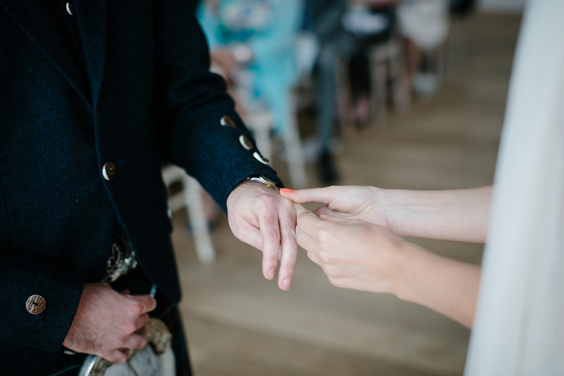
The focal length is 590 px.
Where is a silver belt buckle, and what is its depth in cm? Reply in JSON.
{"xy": [120, 259], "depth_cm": 94.9}
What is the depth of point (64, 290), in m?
0.82
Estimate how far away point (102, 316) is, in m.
0.86
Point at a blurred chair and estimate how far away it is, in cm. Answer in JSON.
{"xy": [191, 208], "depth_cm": 222.8}
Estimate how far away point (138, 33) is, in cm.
91.2
